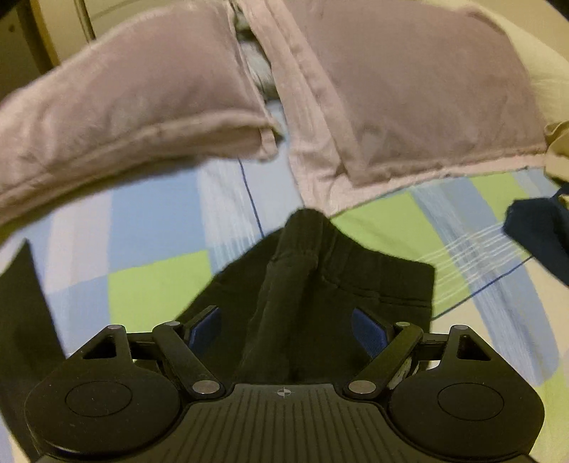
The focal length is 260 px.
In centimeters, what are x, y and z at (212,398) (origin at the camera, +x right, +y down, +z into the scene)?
(-1.7, 3.7, 5.4)

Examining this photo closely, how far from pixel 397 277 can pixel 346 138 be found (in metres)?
0.20

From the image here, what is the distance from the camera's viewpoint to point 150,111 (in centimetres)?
29.4

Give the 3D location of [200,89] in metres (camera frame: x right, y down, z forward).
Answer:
(-0.114, -0.213, 0.303)

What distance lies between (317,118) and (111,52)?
35.2cm

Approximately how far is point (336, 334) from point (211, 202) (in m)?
0.21

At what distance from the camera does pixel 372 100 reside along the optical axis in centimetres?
31.5

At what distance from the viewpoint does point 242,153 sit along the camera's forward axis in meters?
0.34

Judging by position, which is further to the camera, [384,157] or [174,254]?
[384,157]

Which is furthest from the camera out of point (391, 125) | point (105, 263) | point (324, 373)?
point (391, 125)

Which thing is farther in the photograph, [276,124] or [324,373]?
[276,124]

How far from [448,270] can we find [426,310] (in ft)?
0.25

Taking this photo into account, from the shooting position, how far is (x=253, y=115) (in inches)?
13.51

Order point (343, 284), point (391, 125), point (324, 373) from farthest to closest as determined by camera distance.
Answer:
point (391, 125) → point (343, 284) → point (324, 373)

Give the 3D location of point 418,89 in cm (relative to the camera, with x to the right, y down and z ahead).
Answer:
(21.5, -24.8, 32.7)

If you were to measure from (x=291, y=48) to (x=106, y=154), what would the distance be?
32.1cm

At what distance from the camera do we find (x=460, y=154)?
0.35 m

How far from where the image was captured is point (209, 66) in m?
0.30

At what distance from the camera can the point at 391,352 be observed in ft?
0.24

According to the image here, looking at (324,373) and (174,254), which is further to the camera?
(174,254)

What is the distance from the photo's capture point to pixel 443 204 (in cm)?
30.2

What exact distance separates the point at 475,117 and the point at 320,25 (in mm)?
325

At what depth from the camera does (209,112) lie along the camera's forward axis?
0.32 m
